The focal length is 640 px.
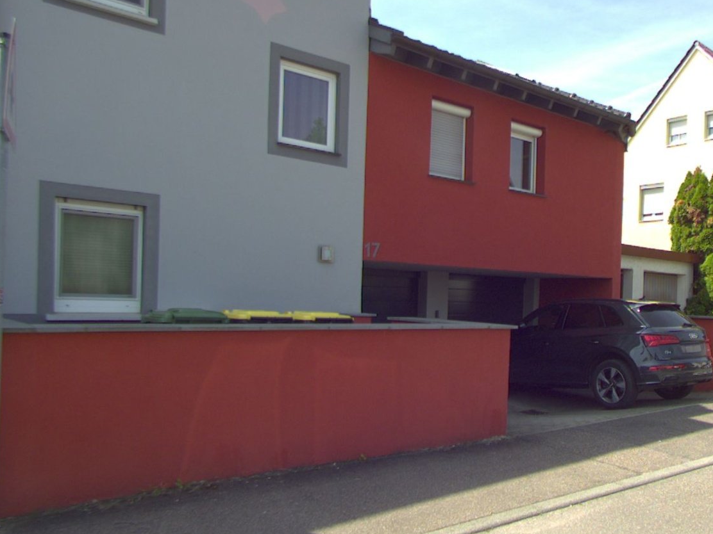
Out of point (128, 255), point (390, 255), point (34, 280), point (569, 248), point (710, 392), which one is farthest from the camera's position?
point (569, 248)

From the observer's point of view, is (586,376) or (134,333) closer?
(134,333)

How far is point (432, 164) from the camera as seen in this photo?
1006cm

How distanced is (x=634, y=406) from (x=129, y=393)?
23.9 feet

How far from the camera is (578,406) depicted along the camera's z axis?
10.3 metres

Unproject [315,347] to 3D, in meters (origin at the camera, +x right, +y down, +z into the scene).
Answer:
(-0.33, 0.66, 5.42)

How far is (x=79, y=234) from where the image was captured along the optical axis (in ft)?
24.0

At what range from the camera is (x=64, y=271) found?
23.7 feet

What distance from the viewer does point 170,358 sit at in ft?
15.9

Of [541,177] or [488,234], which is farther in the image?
[541,177]

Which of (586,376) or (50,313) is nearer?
(50,313)

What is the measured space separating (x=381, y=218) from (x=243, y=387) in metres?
4.59

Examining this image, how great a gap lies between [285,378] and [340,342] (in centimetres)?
56

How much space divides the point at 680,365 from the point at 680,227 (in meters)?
10.2

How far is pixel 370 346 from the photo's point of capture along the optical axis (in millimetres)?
5683

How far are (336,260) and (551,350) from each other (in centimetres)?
390

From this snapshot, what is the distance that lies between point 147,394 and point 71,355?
563 millimetres

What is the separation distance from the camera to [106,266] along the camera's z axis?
7.34 meters

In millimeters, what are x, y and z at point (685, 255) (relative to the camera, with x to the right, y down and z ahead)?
(8765, -309, 16033)

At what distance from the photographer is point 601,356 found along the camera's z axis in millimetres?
9498

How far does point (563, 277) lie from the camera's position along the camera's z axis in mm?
13230

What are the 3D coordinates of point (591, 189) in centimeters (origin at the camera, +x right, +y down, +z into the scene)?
(451, -144, 1181)

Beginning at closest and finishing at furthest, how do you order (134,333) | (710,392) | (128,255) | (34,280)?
(134,333), (34,280), (128,255), (710,392)
